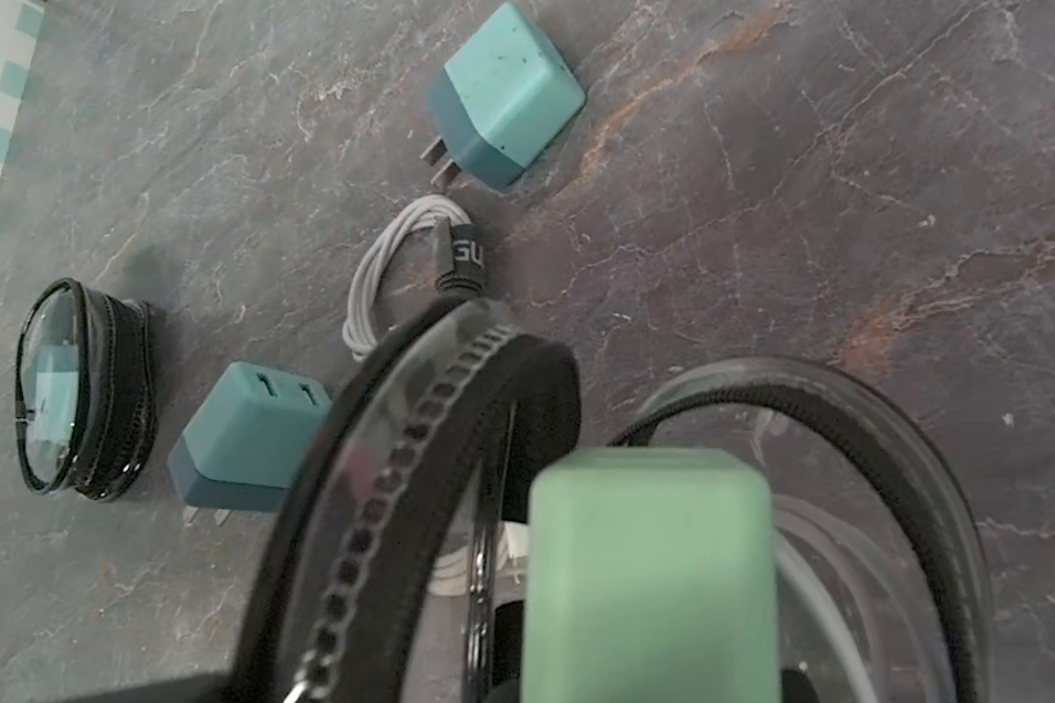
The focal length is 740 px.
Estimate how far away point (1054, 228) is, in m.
0.170
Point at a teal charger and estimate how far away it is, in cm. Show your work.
Pixel: (508, 96)
Edges: (444, 160), (553, 46)
Size in pixels = sqrt((553 - 444)^2 + (160 - 46)^2) = 158 px
Actual size: about 5.1 cm
Distance = focal length * actual size / size in pixels = 740 * 5.1 / 158 = 23.9 cm
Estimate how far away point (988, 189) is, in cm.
18.0
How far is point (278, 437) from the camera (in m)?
0.273
